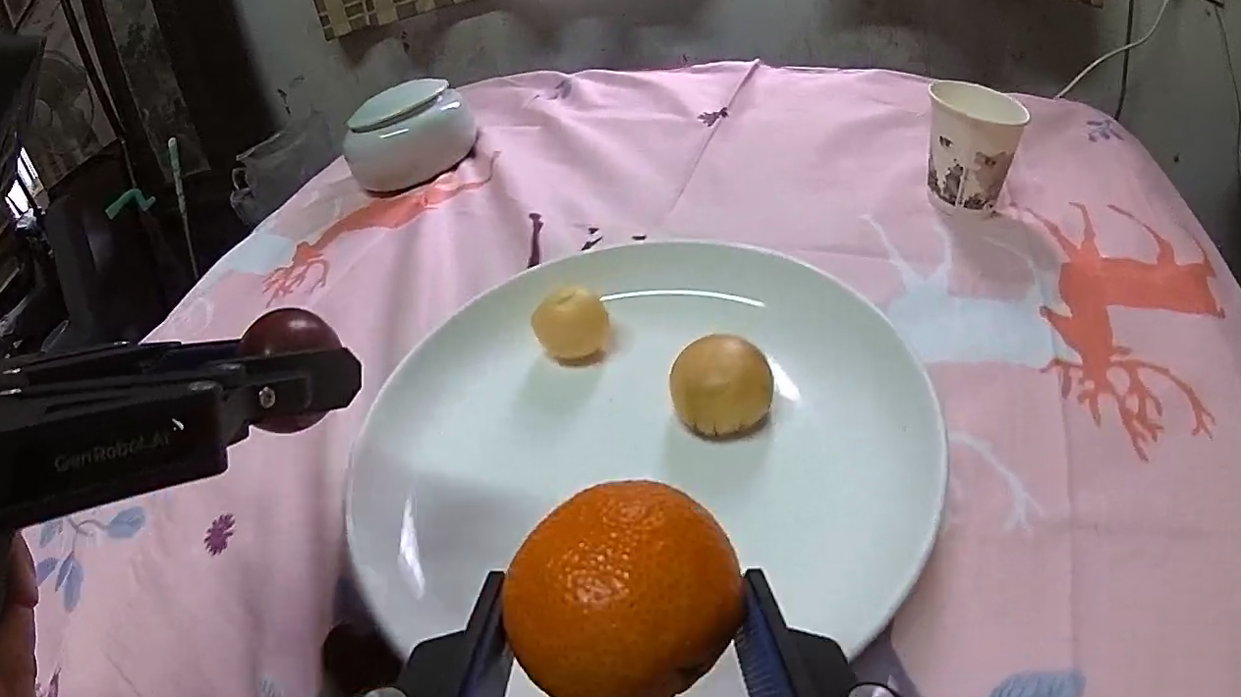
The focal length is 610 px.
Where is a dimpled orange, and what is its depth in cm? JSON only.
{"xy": [623, 601], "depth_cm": 9.8}
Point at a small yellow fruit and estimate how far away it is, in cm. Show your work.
Location: (568, 322)
Opposite edges: (553, 292), (591, 357)
Apparent size = √((591 - 553)² + (357 - 292)²) = 75 px
True size ≈ 3.8 cm
Depth = focal length × true size / apparent size = 610 × 3.8 / 75 = 30.9 cm
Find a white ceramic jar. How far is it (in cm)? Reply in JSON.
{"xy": [416, 132], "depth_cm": 48.9}
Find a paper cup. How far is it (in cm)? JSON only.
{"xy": [978, 127], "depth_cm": 29.3}
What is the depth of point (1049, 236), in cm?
31.7
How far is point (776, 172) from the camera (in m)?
0.419
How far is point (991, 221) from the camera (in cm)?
33.9
